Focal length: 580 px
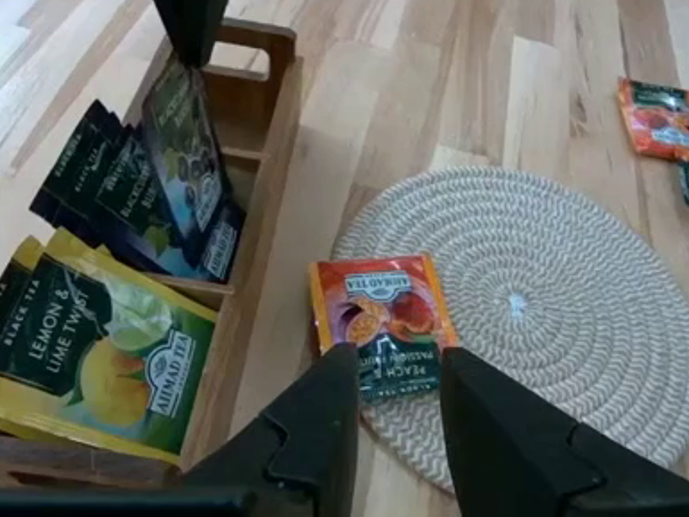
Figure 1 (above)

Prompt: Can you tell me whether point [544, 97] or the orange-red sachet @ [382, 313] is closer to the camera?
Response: the orange-red sachet @ [382, 313]

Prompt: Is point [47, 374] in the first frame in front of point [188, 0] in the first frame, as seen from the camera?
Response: yes

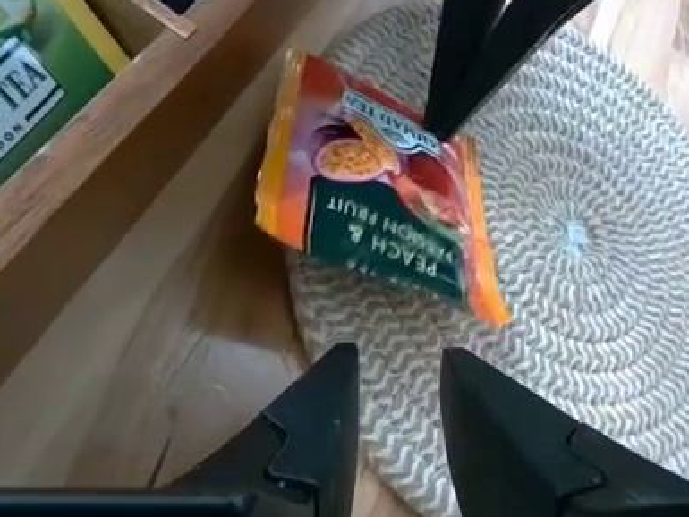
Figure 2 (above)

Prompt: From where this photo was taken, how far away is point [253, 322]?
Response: 14.2 centimeters

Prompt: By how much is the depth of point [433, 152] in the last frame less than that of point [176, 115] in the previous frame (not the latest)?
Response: 9.6 centimeters

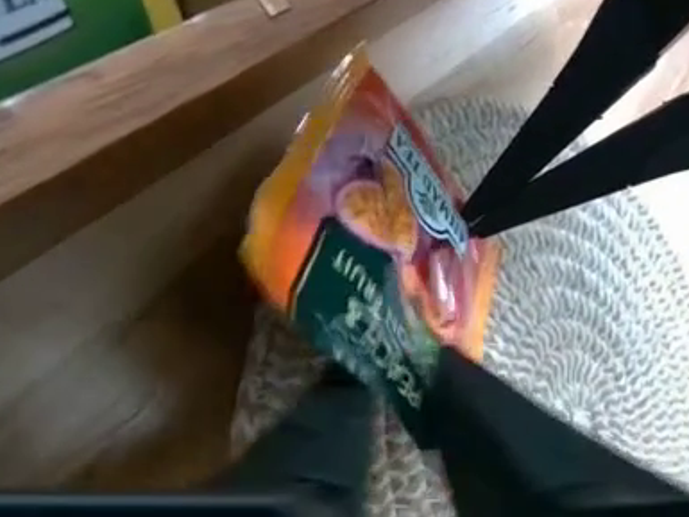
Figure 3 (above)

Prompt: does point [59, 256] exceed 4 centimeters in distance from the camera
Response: yes

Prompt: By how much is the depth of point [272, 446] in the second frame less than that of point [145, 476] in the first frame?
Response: 11.1 centimeters

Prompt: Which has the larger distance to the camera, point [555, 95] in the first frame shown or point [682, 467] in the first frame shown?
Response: point [555, 95] in the first frame shown

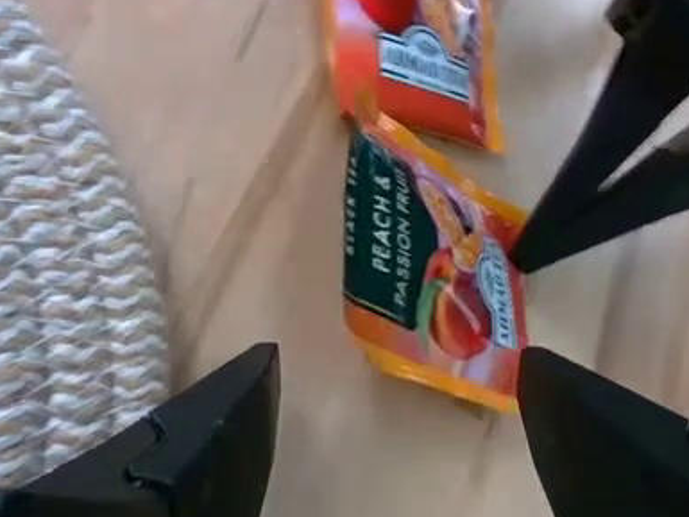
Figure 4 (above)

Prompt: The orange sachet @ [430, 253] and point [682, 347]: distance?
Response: 15.8 centimeters

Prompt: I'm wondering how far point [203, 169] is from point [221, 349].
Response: 3.7 centimeters

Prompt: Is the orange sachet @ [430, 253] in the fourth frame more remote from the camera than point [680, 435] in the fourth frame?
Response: yes

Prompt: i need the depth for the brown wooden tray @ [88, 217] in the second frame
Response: 11.2 centimeters

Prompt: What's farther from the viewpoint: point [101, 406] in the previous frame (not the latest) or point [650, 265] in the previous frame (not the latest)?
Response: point [650, 265] in the previous frame (not the latest)

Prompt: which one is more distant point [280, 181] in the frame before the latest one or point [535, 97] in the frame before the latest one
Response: point [535, 97] in the frame before the latest one

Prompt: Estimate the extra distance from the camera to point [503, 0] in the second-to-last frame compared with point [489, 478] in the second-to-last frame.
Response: 12.4 centimeters

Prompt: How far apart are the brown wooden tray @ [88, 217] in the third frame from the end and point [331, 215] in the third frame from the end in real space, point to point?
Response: 5.1 centimeters

